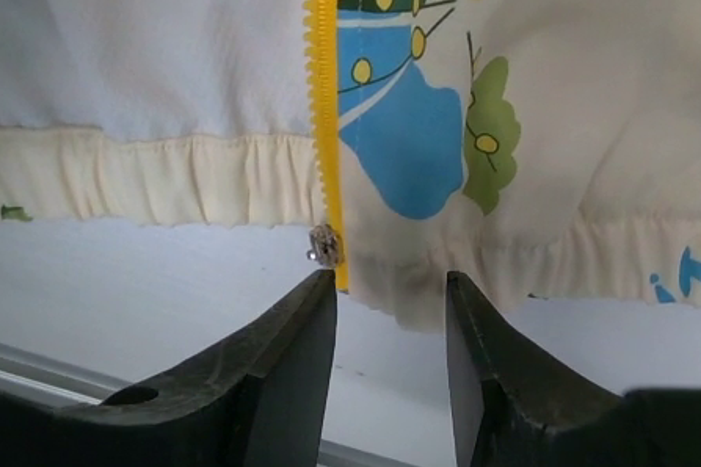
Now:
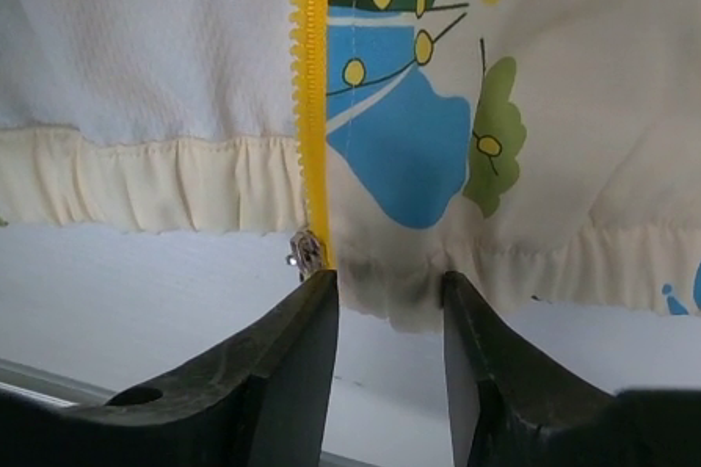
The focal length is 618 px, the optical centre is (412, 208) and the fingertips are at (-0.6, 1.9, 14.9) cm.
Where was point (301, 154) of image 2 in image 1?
[318, 149]
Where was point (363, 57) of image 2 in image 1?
[369, 56]
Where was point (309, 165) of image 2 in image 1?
[325, 160]
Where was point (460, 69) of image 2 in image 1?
[450, 62]
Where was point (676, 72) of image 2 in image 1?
[655, 73]
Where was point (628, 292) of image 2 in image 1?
[618, 282]
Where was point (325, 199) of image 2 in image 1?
[339, 193]
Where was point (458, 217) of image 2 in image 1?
[459, 215]
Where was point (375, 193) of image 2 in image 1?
[380, 186]
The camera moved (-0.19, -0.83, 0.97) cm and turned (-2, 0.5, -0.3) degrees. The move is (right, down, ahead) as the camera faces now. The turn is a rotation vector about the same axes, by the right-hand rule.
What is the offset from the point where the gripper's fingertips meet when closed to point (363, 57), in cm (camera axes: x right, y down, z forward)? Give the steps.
Same point in image 1: (369, 56)
Lens distortion: small
Without the rotation = (369, 56) rotated by (2, -0.5, 0.3) degrees = (364, 33)
Parallax in y = 33 - 57 = -24 px
Pixels from centre = 33 - 208 = -175 px
Depth = (focal length × move down - pixels from centre × move ahead) / parallax = (618 × (-0.83) - (-175) × 0.97) / (-24) = (-512.94 - (-169.75)) / (-24) = -343.19 / (-24) = 14.3 cm
Right of the camera = (x - centre x) × depth / focal length = (363 - 412) × 14.3 / 618 = -1.1 cm
Down from the camera = (y - centre y) × depth / focal length = (57 - 208) × 14.3 / 618 = -3.5 cm
From the fingertips = (right, down, depth) - fingertips = (-1.1, -3.5, 14.3) - (-0.6, 1.9, 14.9) = (-0.5, -5.4, -0.6) cm
Between the fingers? no
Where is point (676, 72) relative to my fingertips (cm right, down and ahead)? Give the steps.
Same point in image 1: (655, 73)
Lens distortion: small
Without the rotation = (655, 73) rotated by (2, -0.5, 0.3) degrees = (652, 52)
Parallax in x = 652 - 676 = -24 px
Pixels from centre = 652 - 412 = 240 px
Depth = (focal length × move right - pixels from centre × move ahead) / parallax = (618 × (-0.19) - 240 × 0.97) / (-24) = (-117.42 - 232.8) / (-24) = -350.22 / (-24) = 14.6 cm
Right of the camera = (x - centre x) × depth / focal length = (676 - 412) × 14.6 / 618 = 6.2 cm
Down from the camera = (y - centre y) × depth / focal length = (72 - 208) × 14.6 / 618 = -3.2 cm
From the fingertips = (right, down, depth) - fingertips = (6.2, -3.2, 14.6) - (-0.6, 1.9, 14.9) = (6.8, -5.1, -0.3) cm
Between the fingers? no
